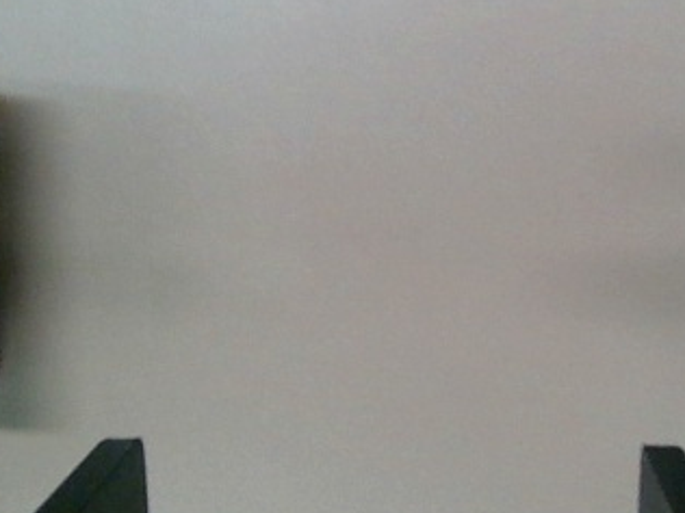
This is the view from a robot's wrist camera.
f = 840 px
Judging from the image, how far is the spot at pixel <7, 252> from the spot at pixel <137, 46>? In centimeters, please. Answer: Just about 18.4cm.
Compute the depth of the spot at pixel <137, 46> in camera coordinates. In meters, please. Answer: I'd estimate 0.562m.
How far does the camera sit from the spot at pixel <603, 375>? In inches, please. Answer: I'd say 21.7in.
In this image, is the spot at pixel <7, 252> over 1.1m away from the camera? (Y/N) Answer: N
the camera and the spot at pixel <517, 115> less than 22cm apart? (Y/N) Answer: N
